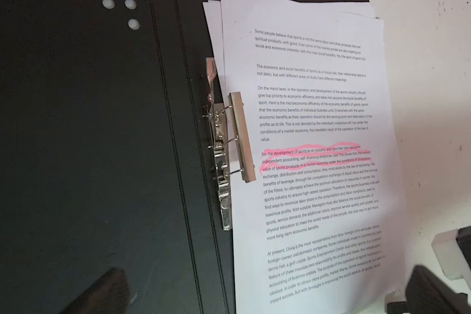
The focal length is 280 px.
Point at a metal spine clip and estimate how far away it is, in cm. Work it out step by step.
Pixel: (216, 111)
Edges: (210, 145), (248, 139)
Span in the image = sqrt((248 - 210)^2 + (145 - 139)^2) = 38 px
True span ≈ 3.4 cm
Depth = focal length * true span / span in the image = 280 * 3.4 / 38 = 25.1 cm
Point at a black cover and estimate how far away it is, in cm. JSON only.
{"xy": [35, 163], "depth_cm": 18.4}
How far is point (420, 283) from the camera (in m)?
0.087
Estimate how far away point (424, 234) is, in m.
0.361
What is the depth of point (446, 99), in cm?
40.7
